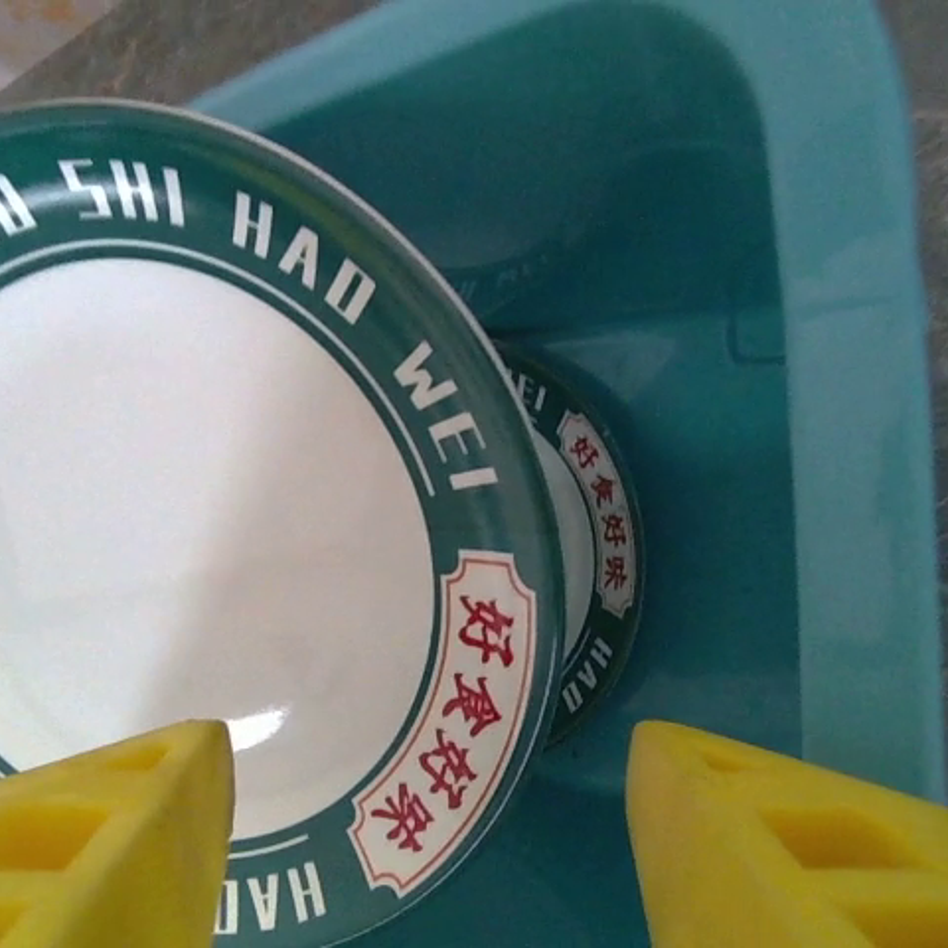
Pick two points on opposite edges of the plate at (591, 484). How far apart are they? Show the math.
Actual size ≈ 12.4 cm
Edge pixels: (560, 366), (604, 695)
Apparent size = √((604 - 560)² + (695 - 366)²) = 332 px
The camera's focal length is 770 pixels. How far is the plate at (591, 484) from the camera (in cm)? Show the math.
Depth = focal length × actual size / apparent size = 770 × 12.4 / 332 = 28.8 cm
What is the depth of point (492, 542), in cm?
13.4
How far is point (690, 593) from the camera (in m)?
0.281
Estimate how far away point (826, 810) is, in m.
0.070
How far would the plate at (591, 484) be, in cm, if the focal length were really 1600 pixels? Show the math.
Depth = focal length × actual size / apparent size = 1600 × 12.4 / 332 = 59.8 cm
